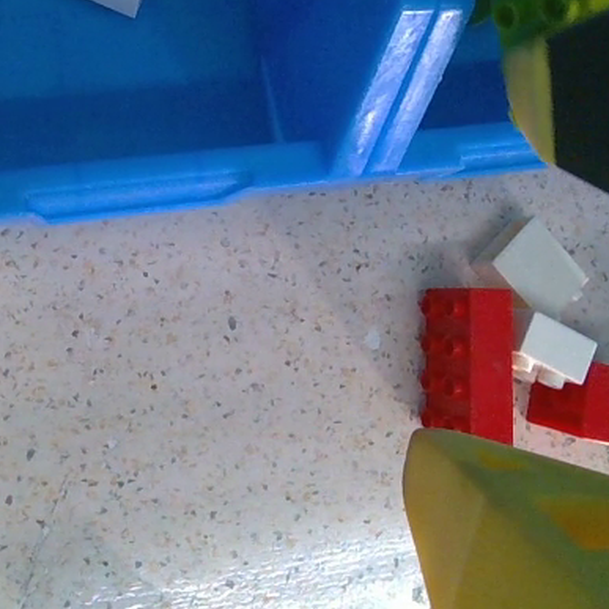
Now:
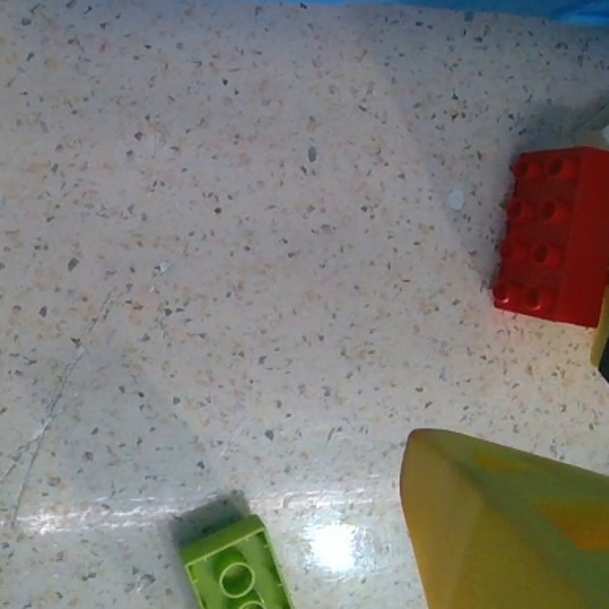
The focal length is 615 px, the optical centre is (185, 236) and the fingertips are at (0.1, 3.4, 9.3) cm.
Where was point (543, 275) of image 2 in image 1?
[456, 405]
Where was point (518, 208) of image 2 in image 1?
[428, 342]
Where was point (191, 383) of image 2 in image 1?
[149, 546]
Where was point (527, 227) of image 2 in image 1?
[437, 360]
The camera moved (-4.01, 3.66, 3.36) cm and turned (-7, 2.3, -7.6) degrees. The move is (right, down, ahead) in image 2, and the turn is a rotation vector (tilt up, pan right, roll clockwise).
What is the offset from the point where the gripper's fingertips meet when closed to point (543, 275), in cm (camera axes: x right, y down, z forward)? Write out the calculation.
In image 1: (456, 405)
Lens distortion: small
Corrected for the turn = (456, 405) rotated by (7, -2.3, 7.6) degrees = (401, 356)
Parallax in x = 401 - 543 = -142 px
Pixels from centre = 401 - 185 = 216 px
Depth = (focal length * move right - pixels from centre * move ahead) / parallax = (615 * (-4.01) - 216 * 3.36) / (-142) = (-2466.15 - 725.76) / (-142) = -3191.91 / (-142) = 22.5 cm
Right of the camera ≈ 13.3 cm
Down from the camera ≈ 1.4 cm
Offset = (right, down, depth) - fingertips = (13.3, 1.4, 22.5) - (0.1, 3.4, 9.3) = (13.2, -2.0, 13.2) cm
Between the fingers? no
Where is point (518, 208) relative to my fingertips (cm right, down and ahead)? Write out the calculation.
In image 1: (428, 342)
Lens distortion: small
Corrected for the turn = (428, 342) rotated by (7, -2.3, 7.6) degrees = (386, 294)
Parallax in x = 386 - 518 = -132 px
Pixels from centre = 386 - 185 = 201 px
Depth = (focal length * move right - pixels from centre * move ahead) / parallax = (615 * (-4.01) - 201 * 3.36) / (-132) = (-2466.15 - 675.36) / (-132) = -3141.51 / (-132) = 23.8 cm
Right of the camera = (x - centre x) * depth / focal length = (518 - 185) * 23.8 / 615 = 12.9 cm
Down from the camera = (y - centre y) * depth / focal length = (208 - 236) * 23.8 / 615 = -1.1 cm
Offset = (right, down, depth) - fingertips = (12.9, -1.1, 23.8) - (0.1, 3.4, 9.3) = (12.8, -4.5, 14.5) cm
Between the fingers? no
